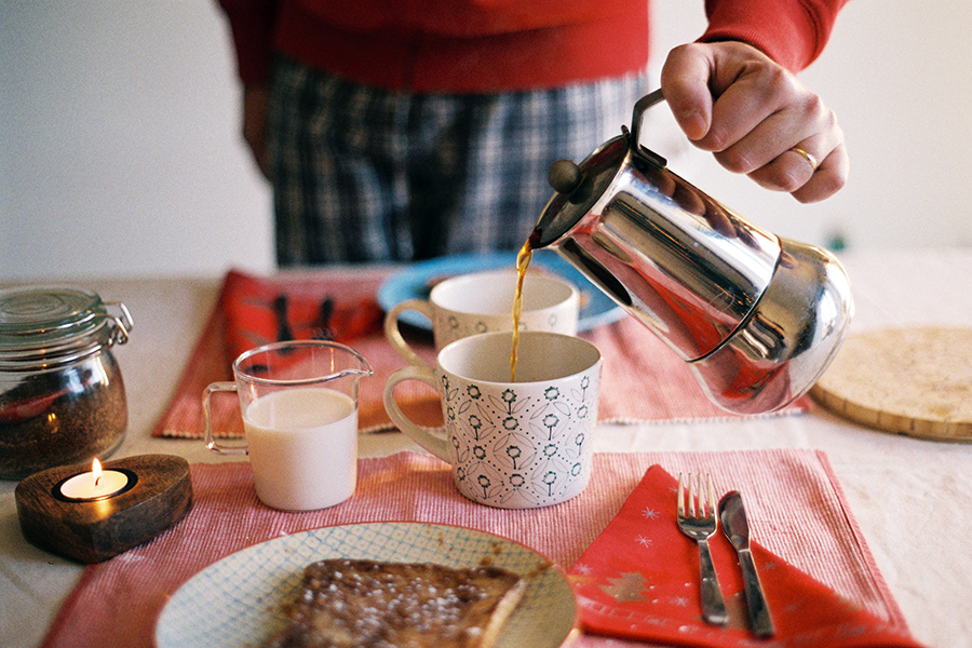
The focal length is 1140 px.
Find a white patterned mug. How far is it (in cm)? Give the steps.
Pixel: (512, 417)
Edges: (385, 387), (592, 436)
Apparent size = √((592 − 385)² + (436 − 387)²) = 213 px
Physical size ≈ 11.8 cm
Depth = focal length × physical size / apparent size = 1140 × 11.8 / 213 = 63.2 cm
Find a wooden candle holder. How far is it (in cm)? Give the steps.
Pixel: (106, 513)
Edges: (22, 526), (190, 489)
Apparent size = √((190 − 22)² + (526 − 489)²) = 172 px
Physical size ≈ 9.1 cm
Depth = focal length × physical size / apparent size = 1140 × 9.1 / 172 = 60.3 cm
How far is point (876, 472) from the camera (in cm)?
67.0
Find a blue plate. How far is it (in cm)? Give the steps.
Pixel: (493, 260)
Edges: (387, 280), (622, 310)
Apparent size = √((622 − 387)² + (310 − 280)²) = 237 px
Physical size ≈ 19.8 cm
Depth = focal length × physical size / apparent size = 1140 × 19.8 / 237 = 95.2 cm
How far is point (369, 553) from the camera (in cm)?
57.7
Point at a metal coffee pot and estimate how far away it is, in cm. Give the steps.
Pixel: (698, 272)
Edges: (555, 162), (824, 366)
Apparent size = √((824 − 555)² + (366 − 162)²) = 338 px
Physical size ≈ 17.9 cm
Depth = focal length × physical size / apparent size = 1140 × 17.9 / 338 = 60.4 cm
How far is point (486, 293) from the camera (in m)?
0.795
